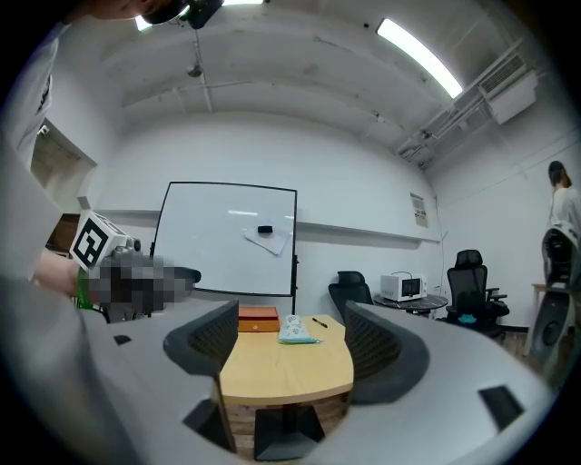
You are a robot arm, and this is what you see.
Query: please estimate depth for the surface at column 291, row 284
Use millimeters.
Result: ~1006 millimeters
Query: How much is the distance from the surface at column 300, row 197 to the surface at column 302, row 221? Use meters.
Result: ~0.241 meters
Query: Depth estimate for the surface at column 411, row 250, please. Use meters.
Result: ~1.697 meters
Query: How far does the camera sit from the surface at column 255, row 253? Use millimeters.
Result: ~990 millimeters
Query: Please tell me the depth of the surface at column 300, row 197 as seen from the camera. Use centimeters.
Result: ~130.4 centimeters
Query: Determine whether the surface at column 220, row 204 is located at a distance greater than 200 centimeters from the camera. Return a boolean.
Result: false
